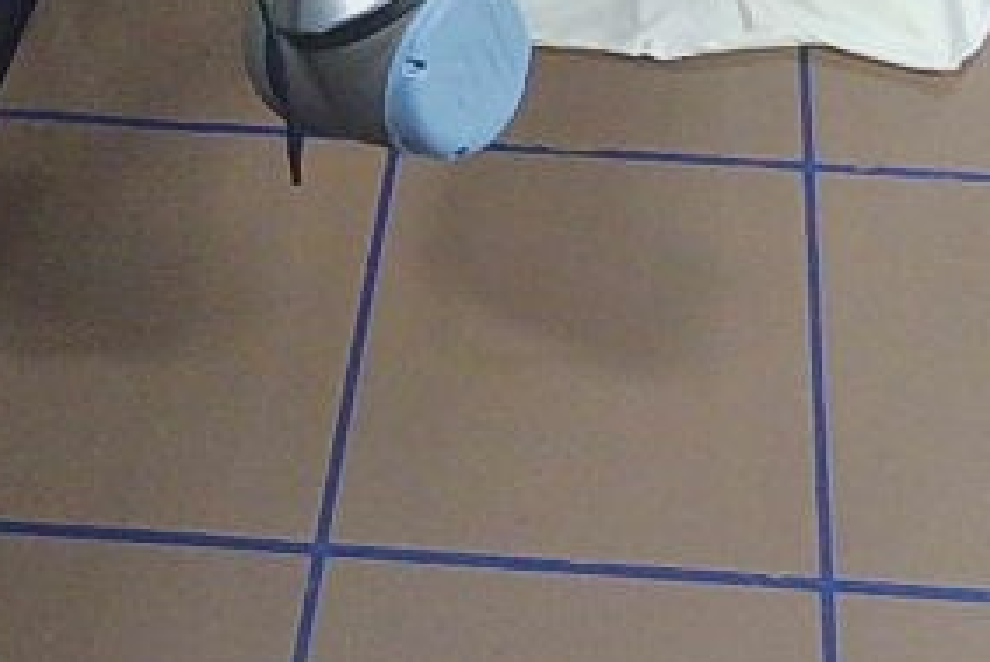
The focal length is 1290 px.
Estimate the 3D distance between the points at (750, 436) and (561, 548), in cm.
18.5
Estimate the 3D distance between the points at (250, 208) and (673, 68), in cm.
43.8
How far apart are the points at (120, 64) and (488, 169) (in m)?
0.398
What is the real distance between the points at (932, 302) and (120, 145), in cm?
77.7
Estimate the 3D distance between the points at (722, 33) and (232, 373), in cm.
58.6
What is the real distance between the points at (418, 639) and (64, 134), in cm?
60.9
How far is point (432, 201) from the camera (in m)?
1.216
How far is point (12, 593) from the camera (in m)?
1.002
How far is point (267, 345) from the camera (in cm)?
112.3
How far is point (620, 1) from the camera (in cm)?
135.5
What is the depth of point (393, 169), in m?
1.235
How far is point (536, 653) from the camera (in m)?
0.977
